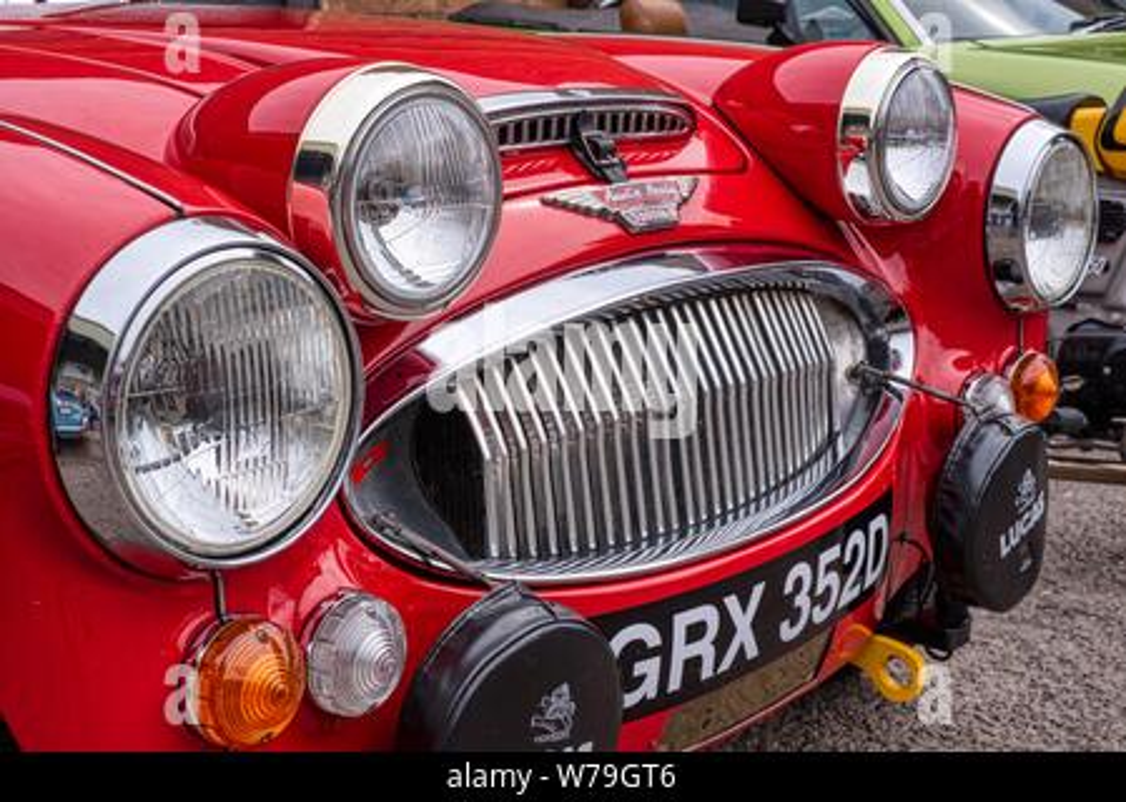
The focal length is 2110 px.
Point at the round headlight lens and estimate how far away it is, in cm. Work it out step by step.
Location: (231, 407)
Edges: (194, 557), (272, 259)
Span in the image = √((272 - 194)² + (557 - 259)²) = 308 px
Real span ≈ 20.5 cm
Distance = focal length · real span / span in the image = 2110 · 20.5 / 308 = 140.4 cm
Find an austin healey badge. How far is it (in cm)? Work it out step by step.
Location: (630, 201)
Edges: (545, 204), (690, 196)
Span in the image = √((690 - 545)² + (204 - 196)²) = 145 px
Real span ≈ 12.1 cm
Distance = focal length · real span / span in the image = 2110 · 12.1 / 145 = 176.1 cm
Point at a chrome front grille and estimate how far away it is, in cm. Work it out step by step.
Location: (628, 419)
Edges: (347, 484), (909, 349)
Span in the image = √((909 - 347)² + (484 - 349)²) = 578 px
Real span ≈ 46.3 cm
Distance = focal length · real span / span in the image = 2110 · 46.3 / 578 = 169.0 cm
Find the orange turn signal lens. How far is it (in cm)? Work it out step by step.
Location: (247, 682)
Edges: (226, 748), (267, 622)
Span in the image = √((267 - 226)² + (748 - 622)²) = 133 px
Real span ≈ 8.9 cm
Distance = focal length · real span / span in the image = 2110 · 8.9 / 133 = 141.2 cm
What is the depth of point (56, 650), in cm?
137.1
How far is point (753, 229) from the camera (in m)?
1.853
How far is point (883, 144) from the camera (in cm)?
187.6
